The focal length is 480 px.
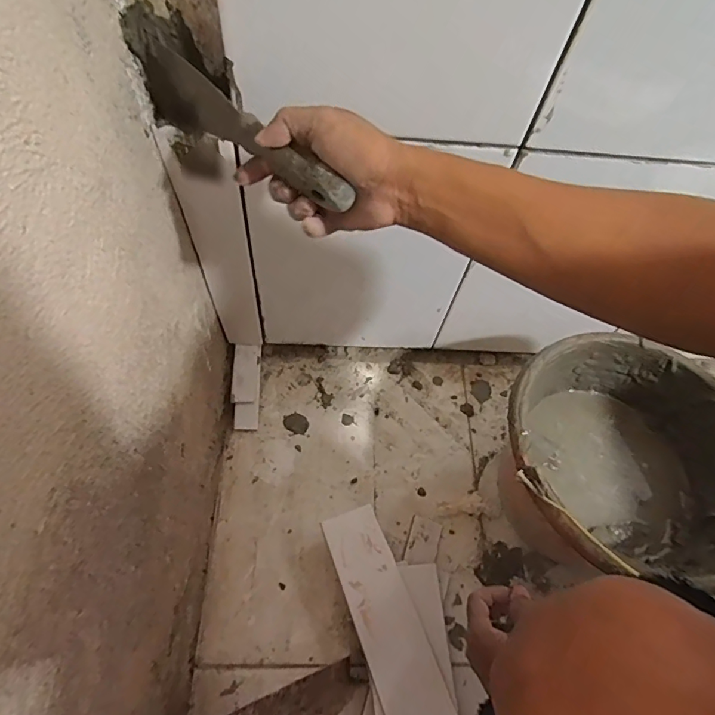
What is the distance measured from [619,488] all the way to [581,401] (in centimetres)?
11.4

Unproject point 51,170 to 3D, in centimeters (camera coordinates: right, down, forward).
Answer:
(-17.7, -10.8, 27.8)

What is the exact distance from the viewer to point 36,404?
0.27 meters

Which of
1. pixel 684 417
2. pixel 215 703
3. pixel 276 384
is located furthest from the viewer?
pixel 276 384

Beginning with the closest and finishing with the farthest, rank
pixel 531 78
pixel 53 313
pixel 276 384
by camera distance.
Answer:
pixel 53 313
pixel 531 78
pixel 276 384

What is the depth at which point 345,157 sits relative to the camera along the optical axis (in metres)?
0.31

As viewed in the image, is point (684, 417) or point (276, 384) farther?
point (276, 384)

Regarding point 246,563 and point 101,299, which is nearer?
point 101,299

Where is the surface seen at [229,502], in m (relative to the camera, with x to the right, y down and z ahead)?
(-0.168, 0.189, 0.630)

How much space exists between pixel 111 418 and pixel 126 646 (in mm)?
198

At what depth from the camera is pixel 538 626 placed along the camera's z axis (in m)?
0.22

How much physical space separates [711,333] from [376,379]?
48.5cm

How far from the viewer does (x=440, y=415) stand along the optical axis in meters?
0.72

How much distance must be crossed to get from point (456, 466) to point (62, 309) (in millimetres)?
532

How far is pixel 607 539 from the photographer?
552 millimetres

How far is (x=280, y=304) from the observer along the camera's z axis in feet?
2.12

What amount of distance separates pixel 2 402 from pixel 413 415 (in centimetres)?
54.1

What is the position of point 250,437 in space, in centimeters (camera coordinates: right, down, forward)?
(-14.9, 11.2, 67.0)

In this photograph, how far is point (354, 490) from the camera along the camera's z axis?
0.65 metres

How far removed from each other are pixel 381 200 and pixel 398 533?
0.45 m

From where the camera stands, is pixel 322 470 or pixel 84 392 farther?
pixel 322 470

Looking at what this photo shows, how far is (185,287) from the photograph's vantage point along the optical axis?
0.52 metres

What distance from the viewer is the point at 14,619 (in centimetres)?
25.9
